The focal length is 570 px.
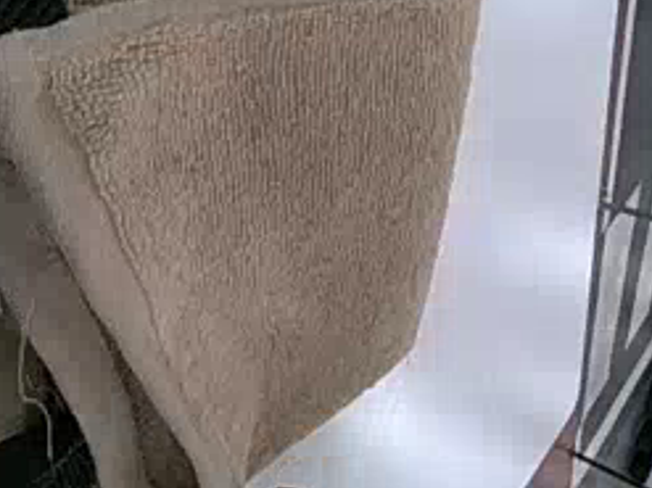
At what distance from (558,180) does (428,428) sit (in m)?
0.217

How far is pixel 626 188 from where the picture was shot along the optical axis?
3.202 m

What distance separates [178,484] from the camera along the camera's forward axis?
0.191 metres

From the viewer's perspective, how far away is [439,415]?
0.422 metres

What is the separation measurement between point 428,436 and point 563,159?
0.235 meters

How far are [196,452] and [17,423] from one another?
5.5 cm

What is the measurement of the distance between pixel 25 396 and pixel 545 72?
1.152ft

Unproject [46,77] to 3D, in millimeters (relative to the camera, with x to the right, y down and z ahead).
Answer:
(-60, -36, 124)

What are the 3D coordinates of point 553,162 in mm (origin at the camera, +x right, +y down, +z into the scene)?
(171, -61, 430)

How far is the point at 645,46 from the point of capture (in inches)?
108.30

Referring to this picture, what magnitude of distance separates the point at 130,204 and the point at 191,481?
0.332 feet

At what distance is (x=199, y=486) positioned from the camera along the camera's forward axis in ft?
0.625

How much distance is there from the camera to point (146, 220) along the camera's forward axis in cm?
15.1

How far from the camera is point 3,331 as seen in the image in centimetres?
16.4

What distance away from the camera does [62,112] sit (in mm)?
127

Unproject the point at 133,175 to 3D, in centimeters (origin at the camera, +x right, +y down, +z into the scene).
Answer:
(-4.9, -1.7, 14.5)

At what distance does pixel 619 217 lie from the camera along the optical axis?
3.227 m
